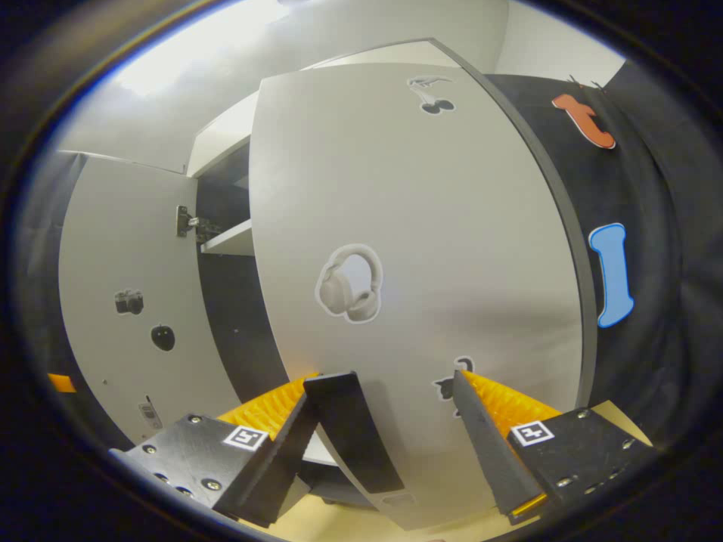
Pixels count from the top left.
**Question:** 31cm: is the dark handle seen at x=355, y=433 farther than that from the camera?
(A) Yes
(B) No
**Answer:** B

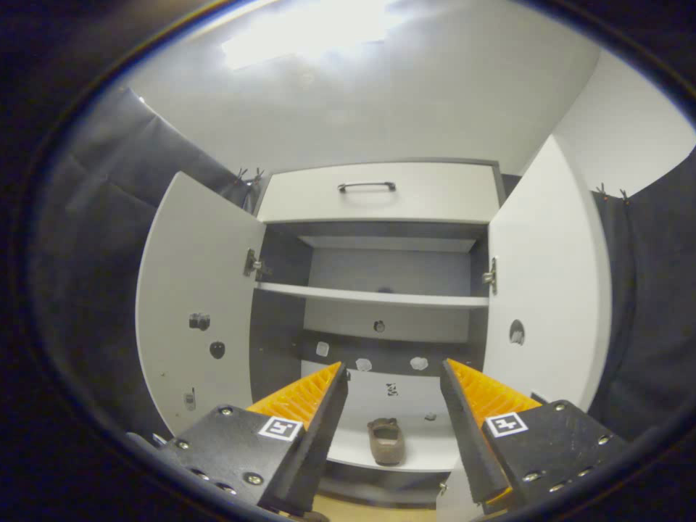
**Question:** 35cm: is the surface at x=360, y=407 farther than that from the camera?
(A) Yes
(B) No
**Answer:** A

